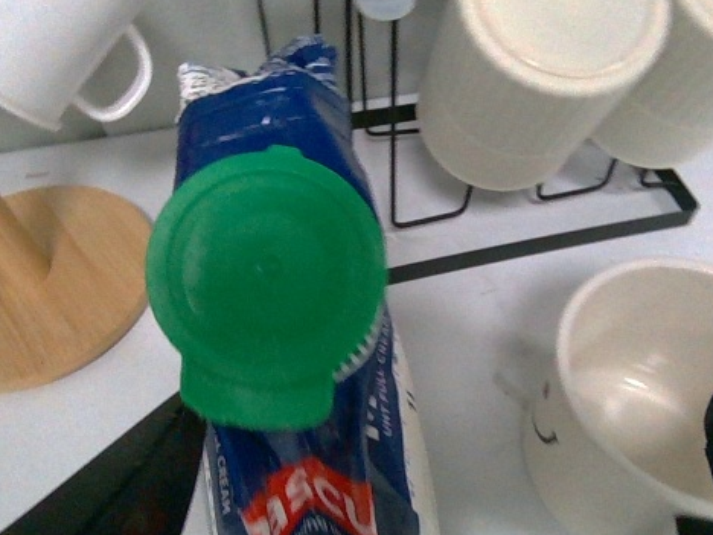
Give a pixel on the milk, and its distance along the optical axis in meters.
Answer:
(316, 477), 0.089 meters

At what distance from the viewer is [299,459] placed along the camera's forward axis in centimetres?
8.8

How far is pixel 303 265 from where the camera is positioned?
0.234 feet

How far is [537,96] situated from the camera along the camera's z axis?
0.644 ft

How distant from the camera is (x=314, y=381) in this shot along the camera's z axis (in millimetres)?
71

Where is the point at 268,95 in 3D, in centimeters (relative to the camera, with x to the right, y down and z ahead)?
(-1.2, -2.4, 8.6)

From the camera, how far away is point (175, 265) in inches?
2.87

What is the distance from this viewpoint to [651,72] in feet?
0.755

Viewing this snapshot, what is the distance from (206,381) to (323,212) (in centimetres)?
2.4

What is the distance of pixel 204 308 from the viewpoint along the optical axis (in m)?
0.071

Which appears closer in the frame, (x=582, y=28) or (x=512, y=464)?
(x=582, y=28)

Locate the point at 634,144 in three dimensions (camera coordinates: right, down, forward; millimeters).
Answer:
(128, -57, 272)

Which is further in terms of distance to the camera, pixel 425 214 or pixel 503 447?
pixel 425 214

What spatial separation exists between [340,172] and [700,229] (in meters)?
0.328

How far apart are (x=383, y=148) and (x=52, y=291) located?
20.3 cm

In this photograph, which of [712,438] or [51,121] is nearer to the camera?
[712,438]

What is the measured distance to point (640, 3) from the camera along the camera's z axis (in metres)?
0.197
